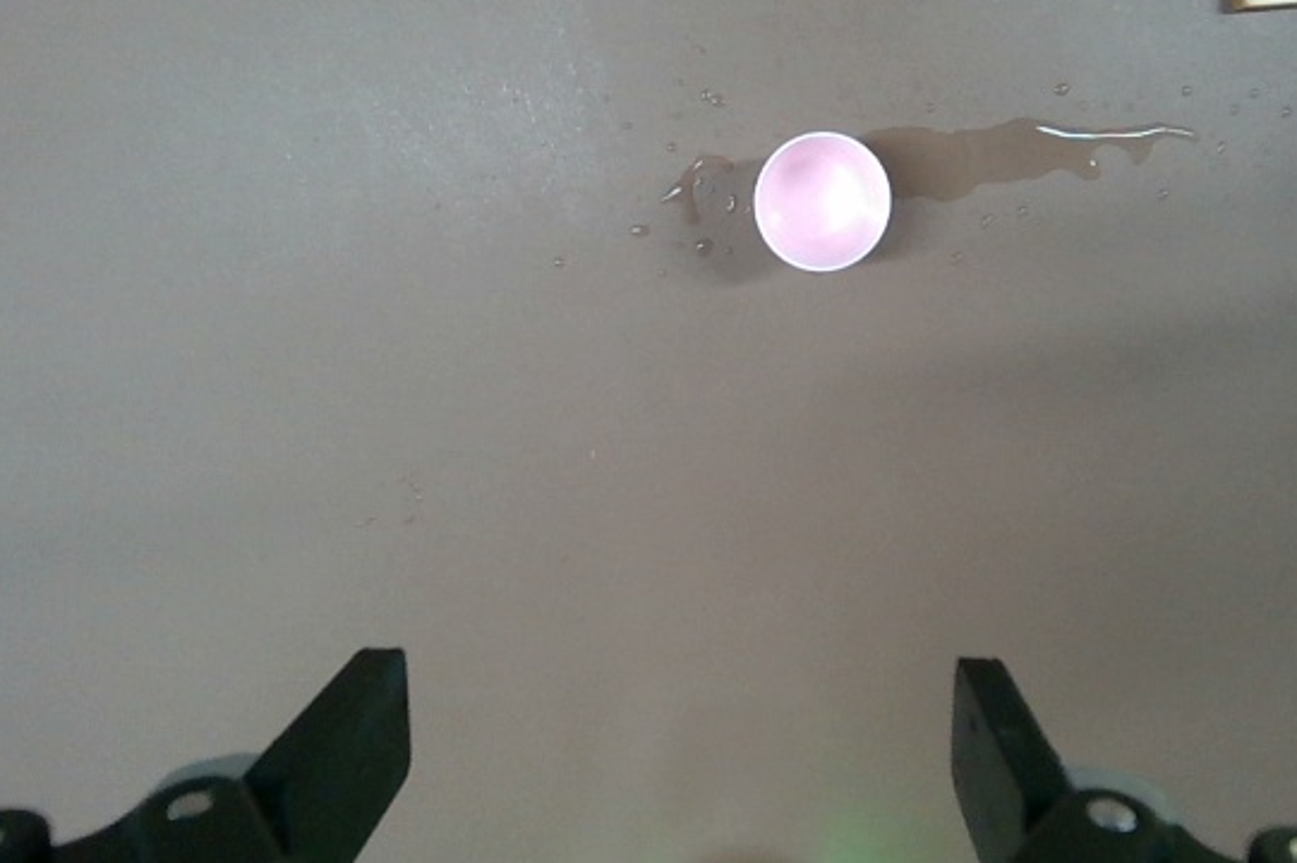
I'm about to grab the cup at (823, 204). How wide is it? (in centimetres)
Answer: 7.8 centimetres
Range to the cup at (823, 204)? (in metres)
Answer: 0.557 metres
